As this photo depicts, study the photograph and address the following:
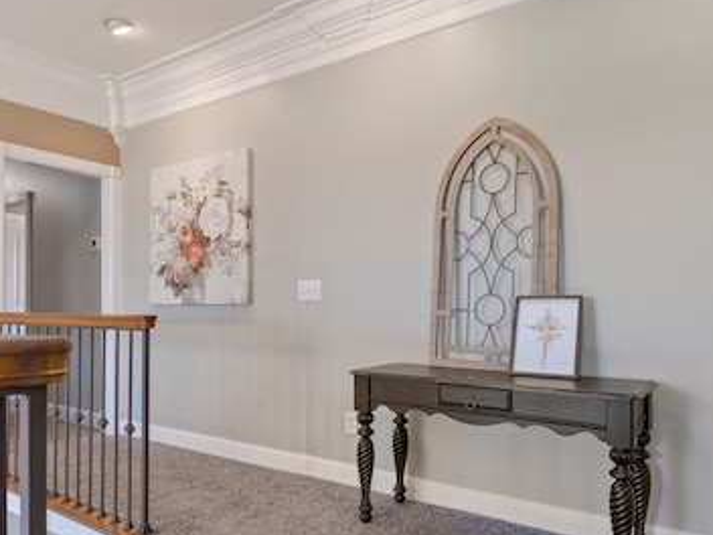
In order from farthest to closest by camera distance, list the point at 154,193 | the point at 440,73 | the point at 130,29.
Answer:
the point at 154,193
the point at 130,29
the point at 440,73

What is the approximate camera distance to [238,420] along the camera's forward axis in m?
3.51

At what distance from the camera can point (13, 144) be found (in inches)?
146

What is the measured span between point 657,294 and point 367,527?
1501mm

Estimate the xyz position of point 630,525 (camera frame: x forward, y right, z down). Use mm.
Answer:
(2038, 940, 894)

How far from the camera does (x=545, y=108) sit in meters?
2.62

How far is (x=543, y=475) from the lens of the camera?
2.51m

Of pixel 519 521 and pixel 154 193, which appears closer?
pixel 519 521

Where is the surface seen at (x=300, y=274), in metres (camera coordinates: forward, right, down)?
(3.32, -0.32, 0.05)

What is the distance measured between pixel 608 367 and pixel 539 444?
0.44 metres

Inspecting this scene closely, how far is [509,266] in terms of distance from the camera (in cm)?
265

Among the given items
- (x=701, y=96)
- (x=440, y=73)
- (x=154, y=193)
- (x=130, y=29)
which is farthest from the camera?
(x=154, y=193)

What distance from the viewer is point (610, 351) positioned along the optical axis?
241 cm

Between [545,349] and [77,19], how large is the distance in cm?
302

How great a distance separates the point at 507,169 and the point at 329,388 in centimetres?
143

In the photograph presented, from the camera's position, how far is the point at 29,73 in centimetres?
377

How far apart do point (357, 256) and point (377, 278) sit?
17 cm

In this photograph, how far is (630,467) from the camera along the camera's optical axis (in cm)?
200

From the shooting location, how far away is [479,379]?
233cm

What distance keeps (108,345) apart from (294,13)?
106 inches

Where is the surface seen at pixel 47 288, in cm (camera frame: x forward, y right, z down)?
(546, -295, 21)

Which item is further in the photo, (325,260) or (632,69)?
(325,260)
